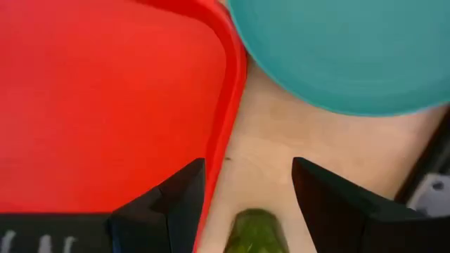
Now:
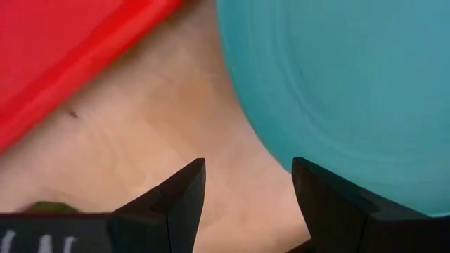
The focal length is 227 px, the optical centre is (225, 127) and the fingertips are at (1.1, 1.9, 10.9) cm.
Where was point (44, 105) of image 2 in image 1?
[218, 160]
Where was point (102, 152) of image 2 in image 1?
[251, 169]
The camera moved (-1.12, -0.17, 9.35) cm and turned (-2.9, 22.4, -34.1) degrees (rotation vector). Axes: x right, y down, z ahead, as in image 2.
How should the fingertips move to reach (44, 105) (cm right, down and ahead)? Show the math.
In image 1: (218, 160)
Lens distortion: small
Corrected for the turn = (218, 160) rotated by (2.9, -22.4, 34.1) degrees = (113, 113)
Shift in x = 113 - 44 = 69 px
Pixels from centre = 113 - 225 = -112 px
Depth = (focal length * move right - pixels from centre * move ahead) / shift = (227 * (-1.12) - (-112) * 9.35) / 69 = (-254.24 - (-1047.2)) / 69 = 792.96 / 69 = 11.5 cm
Right of the camera = (x - centre x) * depth / focal length = (44 - 225) * 11.5 / 227 = -9.2 cm
Down from the camera = (y - centre y) * depth / focal length = (105 - 127) * 11.5 / 227 = -1.1 cm
Offset = (right, down, depth) - fingertips = (-9.2, -1.1, 11.5) - (1.1, 1.9, 10.9) = (-10.3, -3.0, 0.6) cm
Between the fingers? no
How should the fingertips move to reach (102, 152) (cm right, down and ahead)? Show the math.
In image 1: (251, 169)
Lens distortion: small
Corrected for the turn = (251, 169) rotated by (2.9, -22.4, 34.1) degrees = (139, 141)
Shift in x = 139 - 102 = 37 px
Pixels from centre = 139 - 225 = -86 px
Depth = (focal length * move right - pixels from centre * move ahead) / shift = (227 * (-1.12) - (-86) * 9.35) / 37 = (-254.24 - (-804.1)) / 37 = 549.86 / 37 = 14.9 cm
Right of the camera = (x - centre x) * depth / focal length = (102 - 225) * 14.9 / 227 = -8.1 cm
Down from the camera = (y - centre y) * depth / focal length = (152 - 127) * 14.9 / 227 = 1.6 cm
Offset = (right, down, depth) - fingertips = (-8.1, 1.6, 14.9) - (1.1, 1.9, 10.9) = (-9.2, -0.3, 4.0) cm
Between the fingers? no
